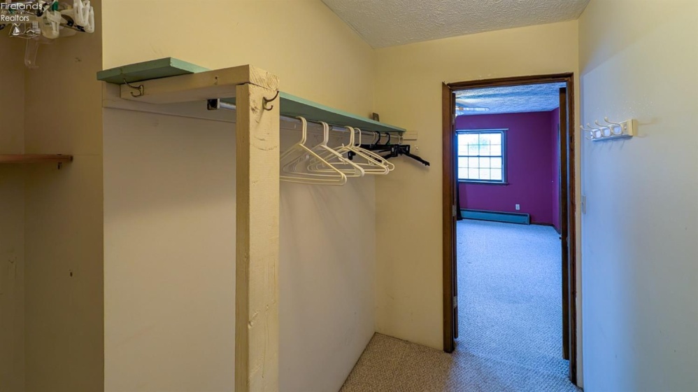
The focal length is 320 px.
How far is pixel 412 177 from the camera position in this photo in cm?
250

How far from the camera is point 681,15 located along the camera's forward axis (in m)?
1.01

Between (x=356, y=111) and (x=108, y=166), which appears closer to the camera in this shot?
(x=108, y=166)

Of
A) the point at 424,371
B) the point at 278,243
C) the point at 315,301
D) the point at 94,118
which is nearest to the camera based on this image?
the point at 278,243

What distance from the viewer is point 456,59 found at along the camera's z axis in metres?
2.33

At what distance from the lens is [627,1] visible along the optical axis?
4.46 ft

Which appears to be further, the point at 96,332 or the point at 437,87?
the point at 437,87

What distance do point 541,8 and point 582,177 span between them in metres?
1.06

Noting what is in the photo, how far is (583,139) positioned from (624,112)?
62 cm

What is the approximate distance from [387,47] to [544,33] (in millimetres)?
1077

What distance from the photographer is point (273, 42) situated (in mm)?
1413

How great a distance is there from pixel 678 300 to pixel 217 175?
1616 mm

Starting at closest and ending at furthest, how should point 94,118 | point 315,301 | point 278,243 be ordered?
1. point 278,243
2. point 94,118
3. point 315,301

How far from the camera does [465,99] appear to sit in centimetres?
491

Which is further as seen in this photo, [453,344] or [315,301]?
[453,344]

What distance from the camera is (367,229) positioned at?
2.50m

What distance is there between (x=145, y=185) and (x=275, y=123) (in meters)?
0.49

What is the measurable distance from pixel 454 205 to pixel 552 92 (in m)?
3.47

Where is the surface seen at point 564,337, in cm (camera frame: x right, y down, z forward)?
(153, 101, 226)

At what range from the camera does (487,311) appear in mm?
3096

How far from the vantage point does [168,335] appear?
976 millimetres

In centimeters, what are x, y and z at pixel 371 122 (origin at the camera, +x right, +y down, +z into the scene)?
(11, -37, 159)

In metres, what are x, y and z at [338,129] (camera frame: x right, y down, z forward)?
(-0.05, -0.36, 1.70)
